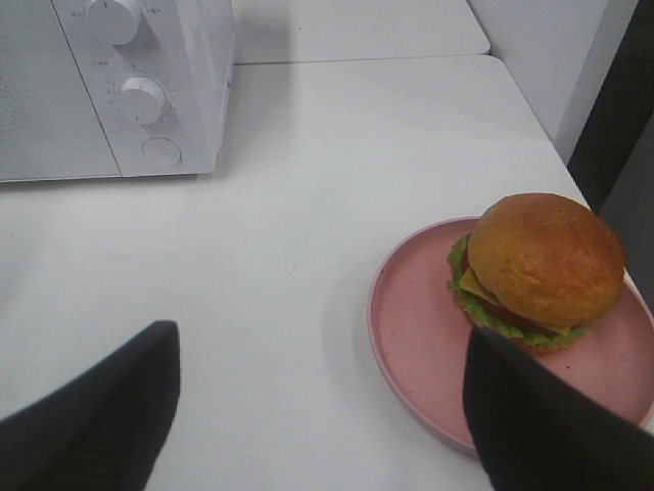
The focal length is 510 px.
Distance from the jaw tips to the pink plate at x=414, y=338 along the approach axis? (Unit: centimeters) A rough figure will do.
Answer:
24 cm.
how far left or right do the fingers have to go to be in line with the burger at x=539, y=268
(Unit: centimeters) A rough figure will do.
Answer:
Right 14 cm.
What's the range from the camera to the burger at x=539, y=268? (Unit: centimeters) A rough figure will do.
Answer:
34 cm.
